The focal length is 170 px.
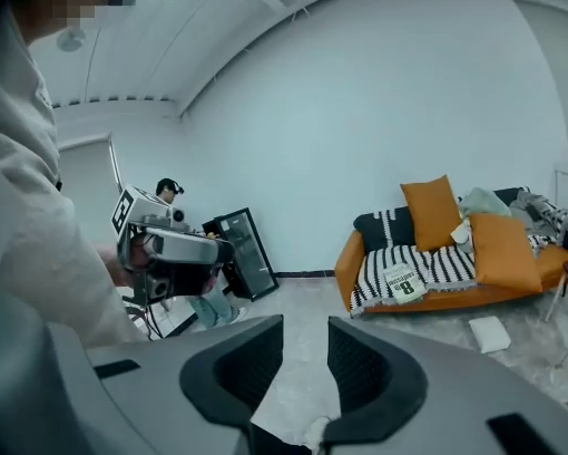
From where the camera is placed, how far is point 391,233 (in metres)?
1.19

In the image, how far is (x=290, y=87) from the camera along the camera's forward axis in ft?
4.45

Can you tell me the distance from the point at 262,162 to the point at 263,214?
0.57 m

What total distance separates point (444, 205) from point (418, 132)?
23.33 inches

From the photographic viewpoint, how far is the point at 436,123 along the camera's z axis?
843 mm

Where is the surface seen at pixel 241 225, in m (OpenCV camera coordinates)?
(-0.468, -0.020, 1.839)

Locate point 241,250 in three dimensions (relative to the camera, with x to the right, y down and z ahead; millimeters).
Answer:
(-474, 247, 1842)

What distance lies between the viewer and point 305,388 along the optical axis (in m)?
0.73

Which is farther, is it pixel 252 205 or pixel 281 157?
pixel 252 205

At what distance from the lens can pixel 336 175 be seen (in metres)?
1.38

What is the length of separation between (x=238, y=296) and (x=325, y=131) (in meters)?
2.09

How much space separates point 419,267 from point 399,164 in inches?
31.33

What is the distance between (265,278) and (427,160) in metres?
1.98

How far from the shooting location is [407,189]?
1.02m

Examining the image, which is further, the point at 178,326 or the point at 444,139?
the point at 178,326

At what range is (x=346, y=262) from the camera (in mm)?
987

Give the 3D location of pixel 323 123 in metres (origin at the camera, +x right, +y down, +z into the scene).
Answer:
(0.316, -0.904, 1.306)

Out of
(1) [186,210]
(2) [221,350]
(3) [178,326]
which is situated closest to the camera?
(2) [221,350]

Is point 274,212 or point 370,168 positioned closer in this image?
point 370,168

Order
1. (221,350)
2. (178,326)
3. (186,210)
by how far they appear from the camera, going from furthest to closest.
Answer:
(186,210), (178,326), (221,350)

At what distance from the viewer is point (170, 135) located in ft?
6.75

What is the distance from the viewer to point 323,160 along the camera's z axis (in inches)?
55.16

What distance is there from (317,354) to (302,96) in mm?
2078
